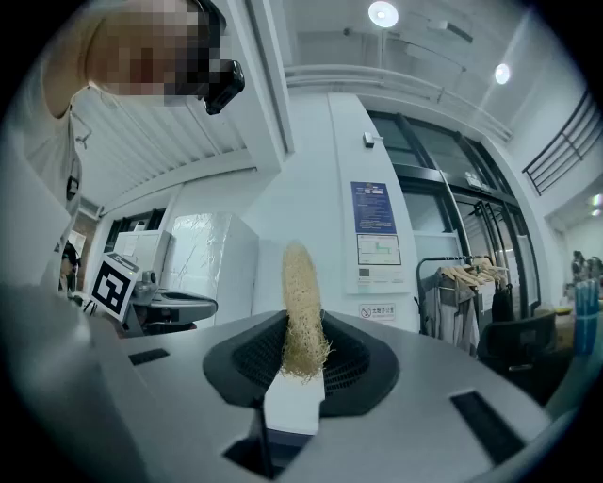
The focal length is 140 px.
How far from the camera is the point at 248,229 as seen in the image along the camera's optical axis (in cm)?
81.8

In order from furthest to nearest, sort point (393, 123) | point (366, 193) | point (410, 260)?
point (393, 123) → point (366, 193) → point (410, 260)

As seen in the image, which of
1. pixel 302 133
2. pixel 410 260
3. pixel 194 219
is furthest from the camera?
pixel 302 133

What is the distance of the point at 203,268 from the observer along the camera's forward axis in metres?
0.569

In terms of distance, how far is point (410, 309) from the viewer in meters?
0.709

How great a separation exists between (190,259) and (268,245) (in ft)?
1.665

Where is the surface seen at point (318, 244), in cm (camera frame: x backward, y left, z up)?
(-95.2, -10.8, -2.2)

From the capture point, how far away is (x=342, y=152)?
3.950 ft

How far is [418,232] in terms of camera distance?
1190 mm

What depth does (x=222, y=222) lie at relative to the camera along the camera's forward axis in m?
0.633

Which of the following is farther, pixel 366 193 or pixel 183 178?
pixel 183 178

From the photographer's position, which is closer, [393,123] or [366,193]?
[366,193]

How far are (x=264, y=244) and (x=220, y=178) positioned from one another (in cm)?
97.7

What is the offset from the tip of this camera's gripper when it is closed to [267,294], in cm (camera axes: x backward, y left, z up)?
(-76.3, 22.3, -28.9)

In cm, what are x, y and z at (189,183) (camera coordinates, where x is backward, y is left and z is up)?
(-141.7, 139.5, 71.8)

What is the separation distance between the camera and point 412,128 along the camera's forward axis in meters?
1.642

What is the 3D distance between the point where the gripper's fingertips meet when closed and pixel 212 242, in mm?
650

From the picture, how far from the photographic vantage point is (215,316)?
51.0 cm

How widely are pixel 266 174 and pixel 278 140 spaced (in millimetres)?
326

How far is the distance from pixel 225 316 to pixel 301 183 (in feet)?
3.521

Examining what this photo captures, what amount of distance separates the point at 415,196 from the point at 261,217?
1.715 metres

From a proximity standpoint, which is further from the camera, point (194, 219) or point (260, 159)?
point (260, 159)

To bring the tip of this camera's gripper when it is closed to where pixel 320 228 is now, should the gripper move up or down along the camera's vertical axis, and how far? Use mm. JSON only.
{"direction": "up", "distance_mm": 143}

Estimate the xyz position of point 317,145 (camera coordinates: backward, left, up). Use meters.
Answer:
(-1.294, -0.145, 0.980)

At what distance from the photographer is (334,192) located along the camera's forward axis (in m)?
1.071

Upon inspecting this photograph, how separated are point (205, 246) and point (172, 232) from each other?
1.008 feet

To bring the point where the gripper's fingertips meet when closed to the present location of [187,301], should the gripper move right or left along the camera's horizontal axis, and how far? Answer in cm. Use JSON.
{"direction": "left", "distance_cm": 16.3}
